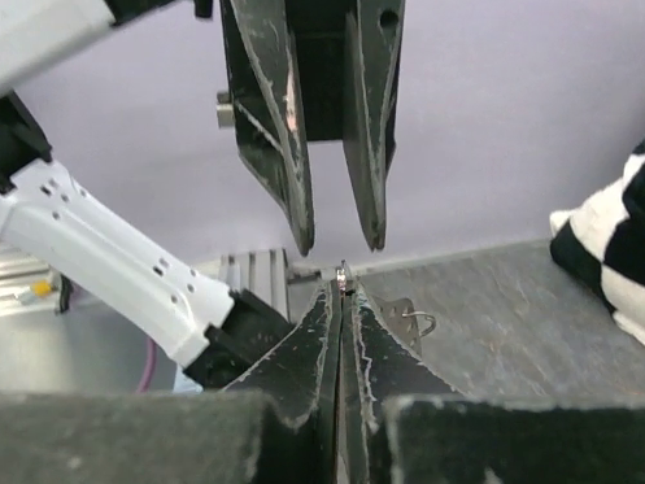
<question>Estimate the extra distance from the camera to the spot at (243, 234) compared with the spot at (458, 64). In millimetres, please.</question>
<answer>111 mm.</answer>
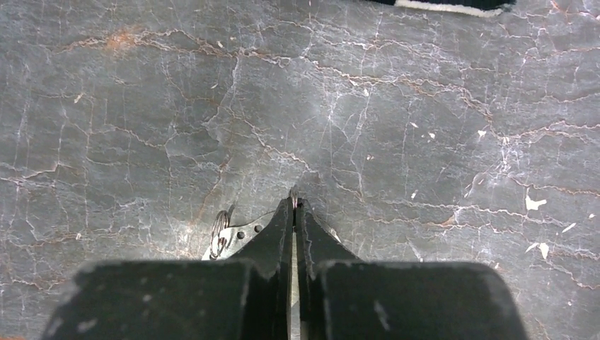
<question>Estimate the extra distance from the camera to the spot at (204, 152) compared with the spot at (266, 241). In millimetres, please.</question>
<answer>67 mm.</answer>
